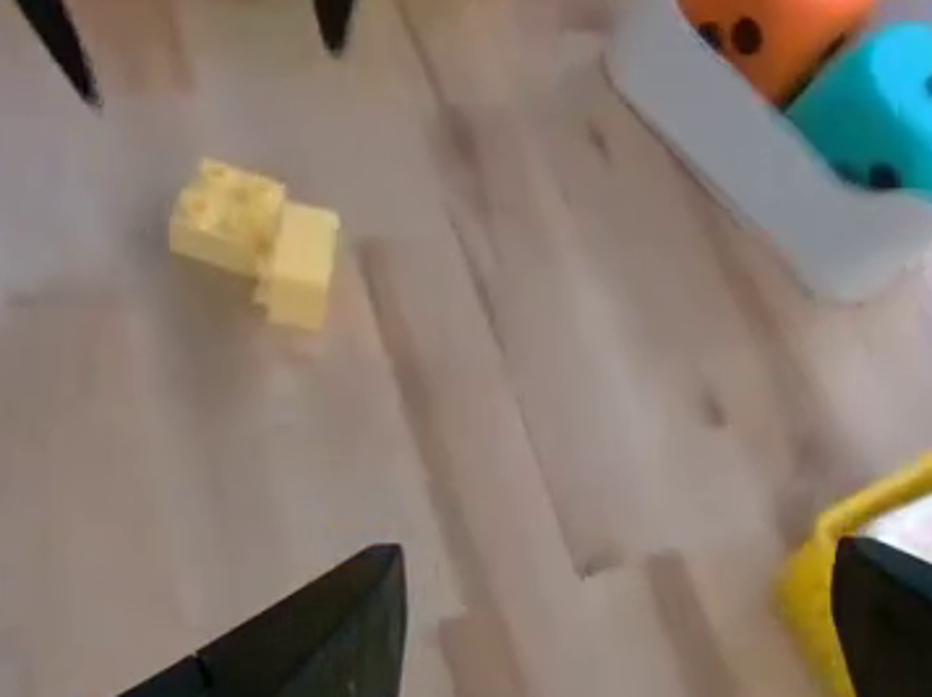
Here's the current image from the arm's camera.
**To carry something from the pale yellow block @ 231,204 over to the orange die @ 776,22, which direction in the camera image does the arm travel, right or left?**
Right

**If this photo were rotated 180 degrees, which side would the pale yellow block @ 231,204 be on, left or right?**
Right

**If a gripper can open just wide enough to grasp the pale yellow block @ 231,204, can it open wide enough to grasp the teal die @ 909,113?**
No

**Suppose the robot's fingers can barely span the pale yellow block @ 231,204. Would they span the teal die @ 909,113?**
No

